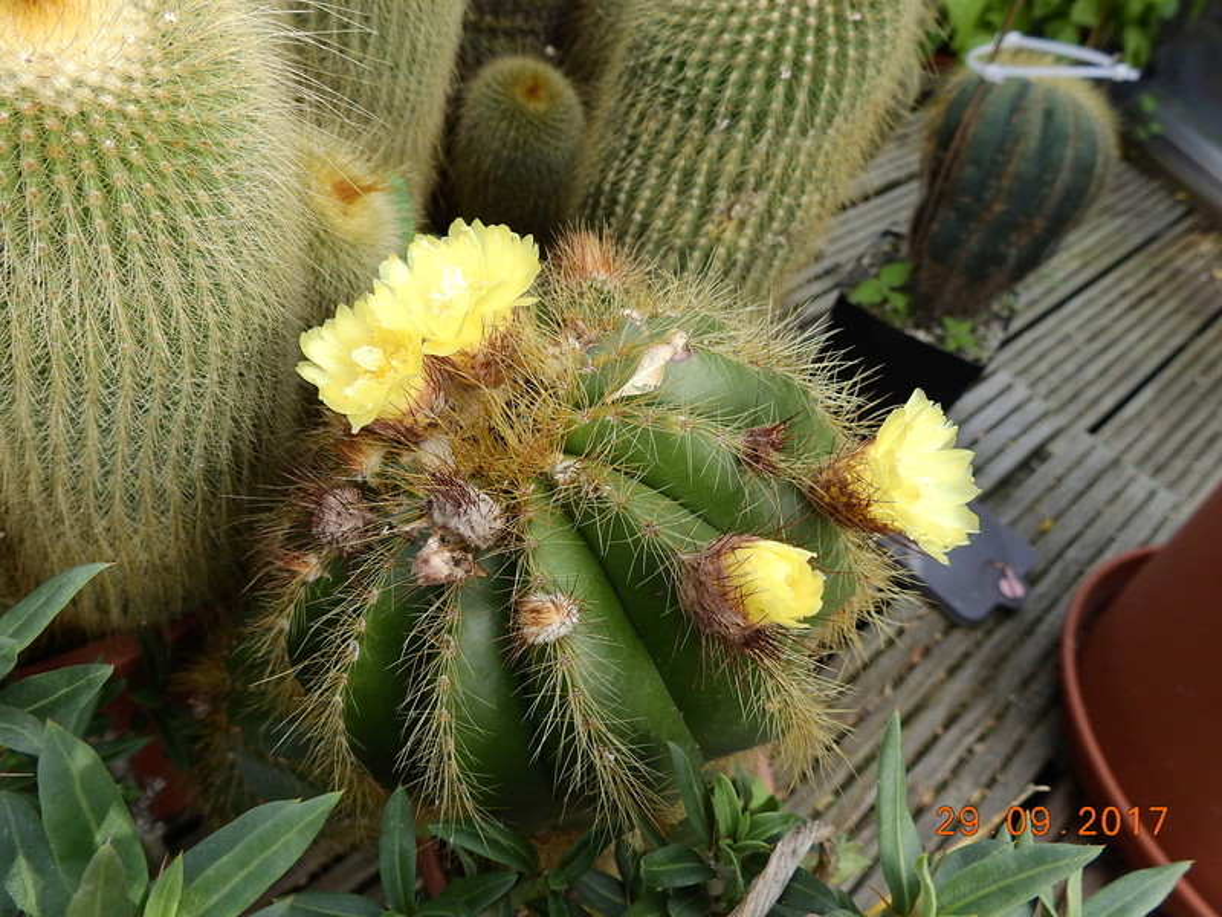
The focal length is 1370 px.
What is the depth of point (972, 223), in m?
0.758
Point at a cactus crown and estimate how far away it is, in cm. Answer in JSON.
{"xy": [558, 535], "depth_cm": 41.4}
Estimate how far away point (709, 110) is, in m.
0.567
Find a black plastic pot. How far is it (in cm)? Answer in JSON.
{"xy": [894, 359], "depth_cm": 79.1}
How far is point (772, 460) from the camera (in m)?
0.426
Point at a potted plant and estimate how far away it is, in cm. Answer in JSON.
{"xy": [972, 231], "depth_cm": 75.9}
